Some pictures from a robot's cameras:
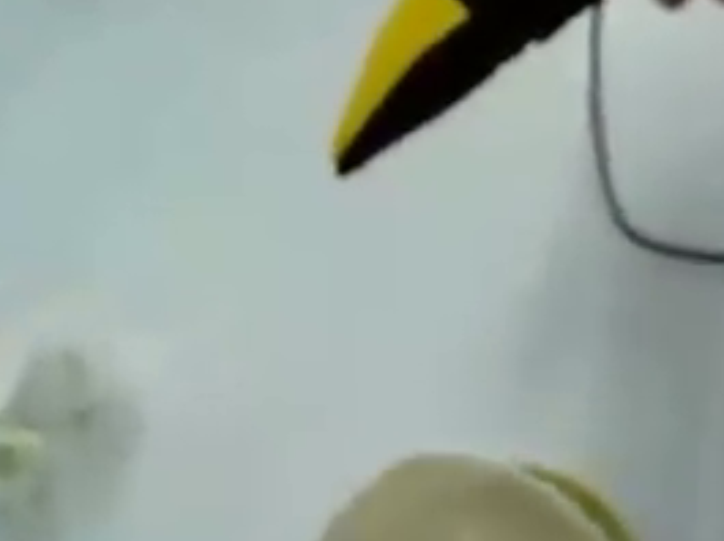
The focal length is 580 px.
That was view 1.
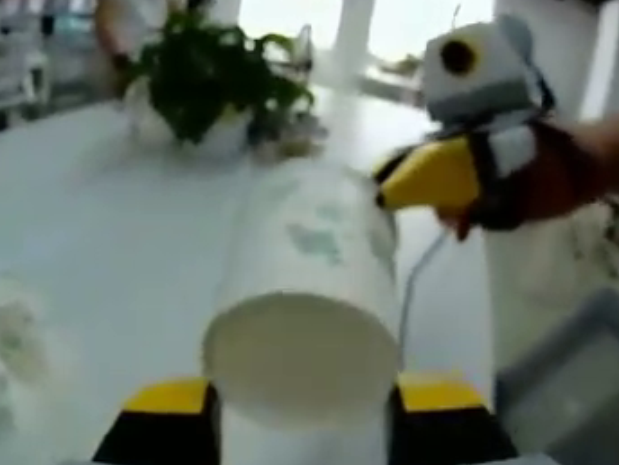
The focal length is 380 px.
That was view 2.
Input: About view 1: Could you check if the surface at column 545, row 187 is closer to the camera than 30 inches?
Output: Yes
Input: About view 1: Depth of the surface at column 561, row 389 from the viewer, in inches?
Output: About 8.9 inches
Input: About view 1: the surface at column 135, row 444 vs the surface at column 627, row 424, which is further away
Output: The surface at column 135, row 444
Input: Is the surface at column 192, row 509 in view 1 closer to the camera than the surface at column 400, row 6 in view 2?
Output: Yes
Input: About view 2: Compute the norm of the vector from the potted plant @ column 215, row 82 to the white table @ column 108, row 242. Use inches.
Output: About 14.1 inches
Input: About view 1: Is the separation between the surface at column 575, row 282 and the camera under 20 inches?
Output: Yes
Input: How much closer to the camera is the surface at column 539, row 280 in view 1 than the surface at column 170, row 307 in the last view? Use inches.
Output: 5.7 inches
